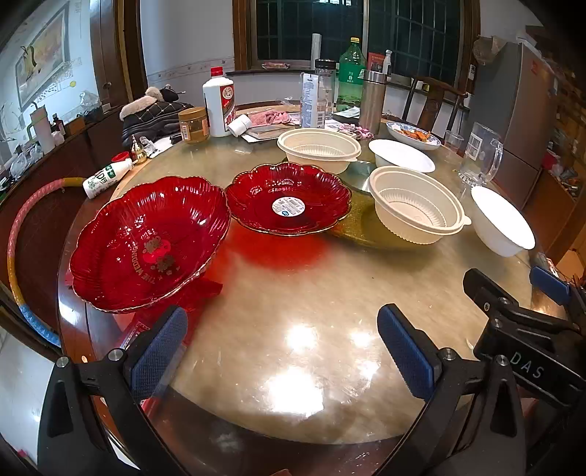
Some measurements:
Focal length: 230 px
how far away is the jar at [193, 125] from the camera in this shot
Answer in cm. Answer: 46.4 centimeters
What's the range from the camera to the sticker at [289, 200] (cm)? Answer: 31.5 centimeters
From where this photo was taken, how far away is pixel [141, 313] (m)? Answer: 0.203 meters
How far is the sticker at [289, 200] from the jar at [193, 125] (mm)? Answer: 347 millimeters
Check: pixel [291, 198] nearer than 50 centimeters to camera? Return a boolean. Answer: true
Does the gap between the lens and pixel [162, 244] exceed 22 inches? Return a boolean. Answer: false
